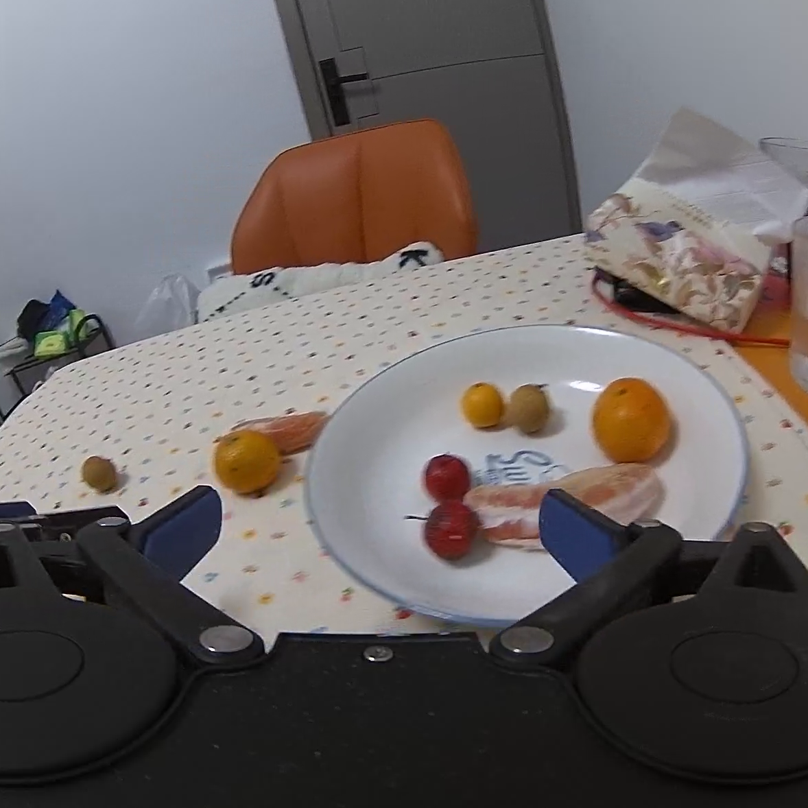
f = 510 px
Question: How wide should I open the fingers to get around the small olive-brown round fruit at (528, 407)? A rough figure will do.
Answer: Looks like 2 cm.

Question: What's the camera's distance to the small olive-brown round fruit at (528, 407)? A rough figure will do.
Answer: Looks like 27 cm.

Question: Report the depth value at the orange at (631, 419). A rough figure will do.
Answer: That's 22 cm.

